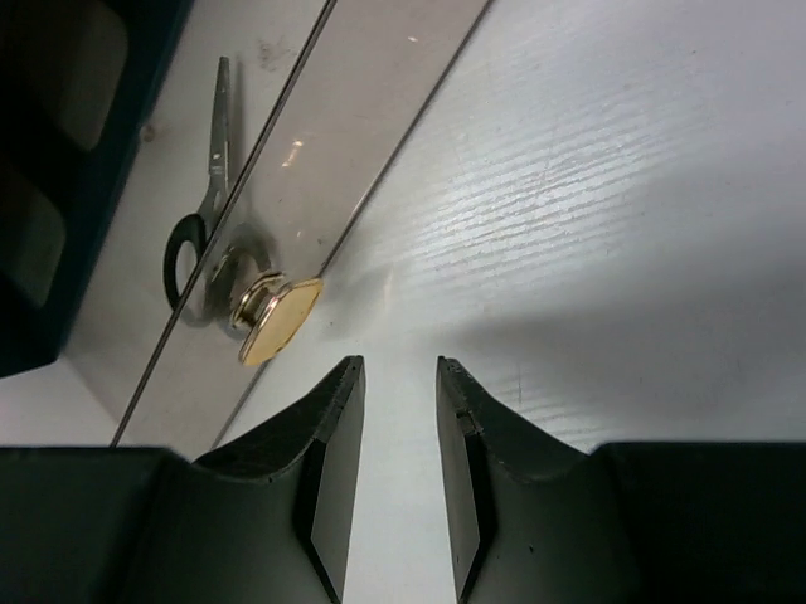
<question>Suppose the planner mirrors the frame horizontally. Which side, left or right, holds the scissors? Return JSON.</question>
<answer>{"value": "right"}</answer>
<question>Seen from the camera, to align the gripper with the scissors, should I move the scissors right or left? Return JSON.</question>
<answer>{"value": "right"}</answer>
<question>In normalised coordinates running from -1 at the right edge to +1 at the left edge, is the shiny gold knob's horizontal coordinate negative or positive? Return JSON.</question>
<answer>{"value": "positive"}</answer>
